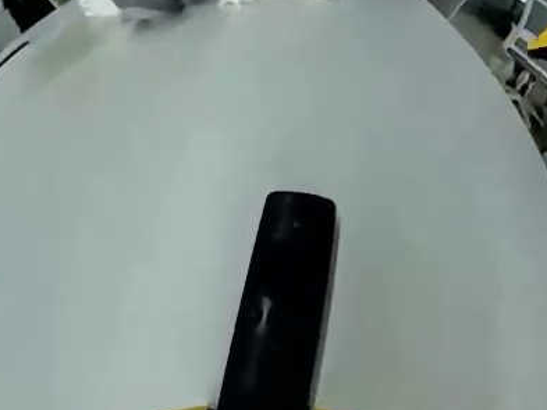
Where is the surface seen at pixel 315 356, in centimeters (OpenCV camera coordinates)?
(1.8, 6.2, 10.9)

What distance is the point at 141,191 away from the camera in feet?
0.566

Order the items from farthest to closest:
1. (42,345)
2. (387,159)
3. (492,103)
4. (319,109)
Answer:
(492,103) → (319,109) → (387,159) → (42,345)

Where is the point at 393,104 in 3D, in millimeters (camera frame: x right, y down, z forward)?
(97, -87, 222)

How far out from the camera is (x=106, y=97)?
23.6 centimetres

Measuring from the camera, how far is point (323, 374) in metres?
0.117

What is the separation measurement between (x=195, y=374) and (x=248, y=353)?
3.5cm

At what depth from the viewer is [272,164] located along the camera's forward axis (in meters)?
0.182

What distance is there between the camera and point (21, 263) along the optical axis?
146mm

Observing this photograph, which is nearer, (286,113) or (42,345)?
(42,345)

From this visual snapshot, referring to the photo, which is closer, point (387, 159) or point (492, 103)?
point (387, 159)

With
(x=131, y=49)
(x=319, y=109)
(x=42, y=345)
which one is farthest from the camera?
(x=131, y=49)

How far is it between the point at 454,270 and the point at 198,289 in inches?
5.64

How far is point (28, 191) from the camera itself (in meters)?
0.180

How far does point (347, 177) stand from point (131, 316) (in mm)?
146

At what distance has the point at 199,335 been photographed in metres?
0.126

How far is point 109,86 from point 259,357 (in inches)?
11.06

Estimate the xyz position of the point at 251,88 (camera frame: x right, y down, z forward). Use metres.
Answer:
(-0.017, -0.096, 0.227)

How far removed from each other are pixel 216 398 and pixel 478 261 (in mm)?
167

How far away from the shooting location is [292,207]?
0.141 metres

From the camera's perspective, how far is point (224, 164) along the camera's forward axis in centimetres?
18.2

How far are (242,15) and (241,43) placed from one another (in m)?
0.094
